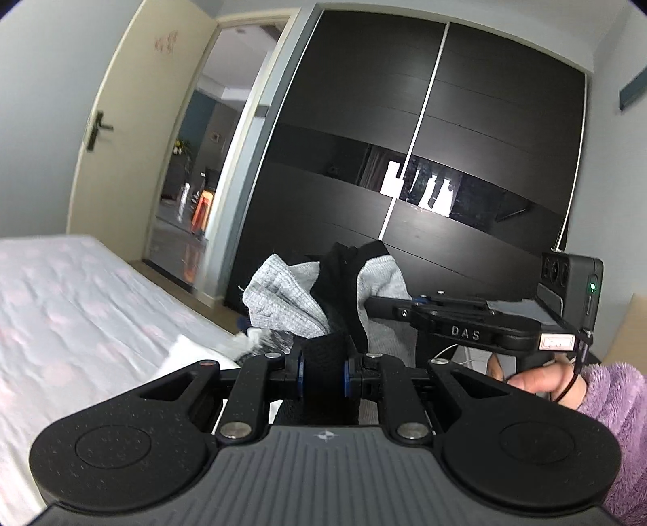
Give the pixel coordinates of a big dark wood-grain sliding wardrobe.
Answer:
(404, 121)

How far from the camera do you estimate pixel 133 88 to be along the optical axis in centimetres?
144.4

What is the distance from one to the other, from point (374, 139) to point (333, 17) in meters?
1.052

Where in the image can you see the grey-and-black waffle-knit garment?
(282, 299)

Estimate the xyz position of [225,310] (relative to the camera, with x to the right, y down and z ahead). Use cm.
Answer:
(-73.6, 28.9, 208.7)

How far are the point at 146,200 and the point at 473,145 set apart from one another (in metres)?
2.316

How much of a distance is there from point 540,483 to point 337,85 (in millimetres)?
1953

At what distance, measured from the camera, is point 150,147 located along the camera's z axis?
184.8 cm

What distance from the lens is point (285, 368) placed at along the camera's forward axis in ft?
0.346

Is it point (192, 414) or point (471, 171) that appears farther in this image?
point (471, 171)

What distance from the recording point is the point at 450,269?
1471mm

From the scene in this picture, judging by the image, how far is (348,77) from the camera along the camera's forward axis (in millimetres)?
1564

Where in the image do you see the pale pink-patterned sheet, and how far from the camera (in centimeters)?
(81,291), 65.8 centimeters

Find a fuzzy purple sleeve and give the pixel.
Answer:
[616,406]

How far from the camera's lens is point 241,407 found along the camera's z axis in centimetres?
6.9

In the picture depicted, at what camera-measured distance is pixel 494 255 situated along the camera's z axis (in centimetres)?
137.6

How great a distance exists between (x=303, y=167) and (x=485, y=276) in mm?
1200

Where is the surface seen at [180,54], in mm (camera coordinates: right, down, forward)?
(-1116, -1654, 1652)

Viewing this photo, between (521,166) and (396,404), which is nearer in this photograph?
(396,404)

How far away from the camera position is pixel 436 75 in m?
1.373

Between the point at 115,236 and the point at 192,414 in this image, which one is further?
the point at 115,236
